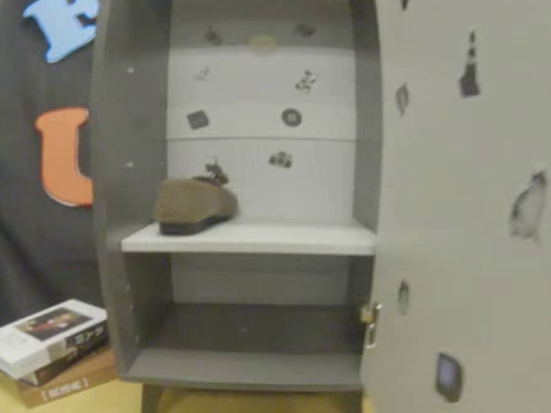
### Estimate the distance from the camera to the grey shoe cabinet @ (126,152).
52.7 cm

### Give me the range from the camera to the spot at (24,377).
54.0 cm

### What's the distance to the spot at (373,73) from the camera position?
60.9 cm

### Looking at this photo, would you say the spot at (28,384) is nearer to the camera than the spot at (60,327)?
Yep

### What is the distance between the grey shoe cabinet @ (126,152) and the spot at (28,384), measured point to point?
49.1 cm

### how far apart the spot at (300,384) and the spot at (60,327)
48.6 cm

